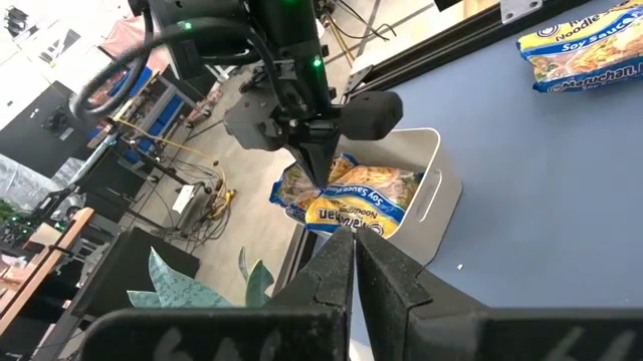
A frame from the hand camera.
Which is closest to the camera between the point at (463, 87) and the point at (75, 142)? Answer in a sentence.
In the comparison between the point at (463, 87) and the point at (75, 142), the closer to the camera is the point at (463, 87).
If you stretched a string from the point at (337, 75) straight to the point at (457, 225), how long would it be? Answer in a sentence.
The distance of the point at (337, 75) from the point at (457, 225) is about 2.71 metres.
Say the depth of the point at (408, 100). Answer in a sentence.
The camera sees the point at (408, 100) at a depth of 0.54 metres.
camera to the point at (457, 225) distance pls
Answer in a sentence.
The point at (457, 225) appears at a camera distance of 0.35 metres.
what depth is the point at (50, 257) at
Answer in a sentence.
From the lens, the point at (50, 257) is about 2.11 metres away.
